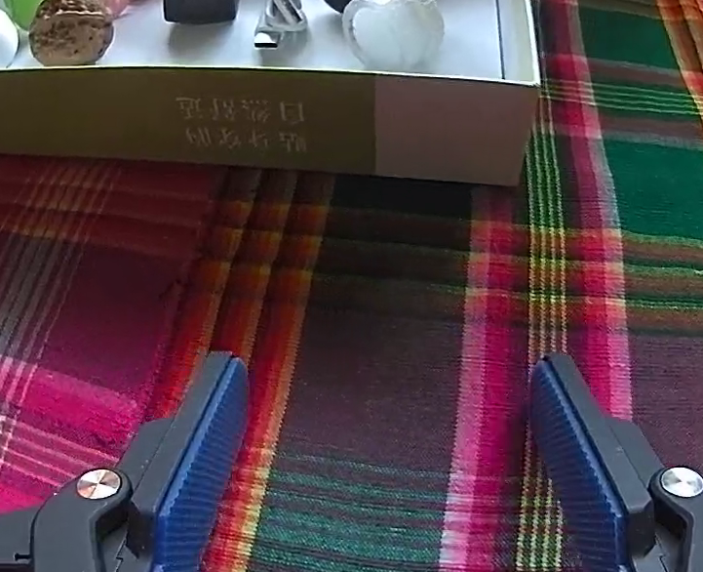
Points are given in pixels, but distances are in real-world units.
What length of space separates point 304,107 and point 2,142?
0.343ft

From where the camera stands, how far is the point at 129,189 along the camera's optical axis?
0.161 meters

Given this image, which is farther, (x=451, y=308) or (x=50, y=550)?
(x=451, y=308)

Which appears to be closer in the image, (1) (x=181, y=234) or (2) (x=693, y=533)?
(2) (x=693, y=533)

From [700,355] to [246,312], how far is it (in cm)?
10.9

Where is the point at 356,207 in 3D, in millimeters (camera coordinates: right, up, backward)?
(1, 20, -154)

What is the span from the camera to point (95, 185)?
6.40 inches

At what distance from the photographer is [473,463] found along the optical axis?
0.389 feet

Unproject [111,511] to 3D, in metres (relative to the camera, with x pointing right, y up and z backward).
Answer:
(-0.033, -0.032, -0.075)

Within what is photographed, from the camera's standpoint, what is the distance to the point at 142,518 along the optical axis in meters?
0.075

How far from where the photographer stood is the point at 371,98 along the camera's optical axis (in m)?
0.132

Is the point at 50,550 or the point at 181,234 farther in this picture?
the point at 181,234

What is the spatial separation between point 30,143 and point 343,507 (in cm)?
13.8

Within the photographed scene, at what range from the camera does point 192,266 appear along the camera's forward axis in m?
0.147

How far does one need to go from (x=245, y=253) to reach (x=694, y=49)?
17.9 cm

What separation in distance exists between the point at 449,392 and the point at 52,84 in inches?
4.99

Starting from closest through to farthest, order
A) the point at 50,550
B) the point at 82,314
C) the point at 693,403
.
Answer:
1. the point at 50,550
2. the point at 693,403
3. the point at 82,314

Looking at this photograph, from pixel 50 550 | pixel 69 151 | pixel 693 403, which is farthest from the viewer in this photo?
pixel 69 151

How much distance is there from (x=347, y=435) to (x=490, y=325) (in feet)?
0.134

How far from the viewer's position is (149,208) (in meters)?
0.157

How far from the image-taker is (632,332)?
0.430ft

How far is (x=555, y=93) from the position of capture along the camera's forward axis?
174mm

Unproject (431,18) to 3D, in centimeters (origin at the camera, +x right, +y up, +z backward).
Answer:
(2.3, 7.8, -16.2)
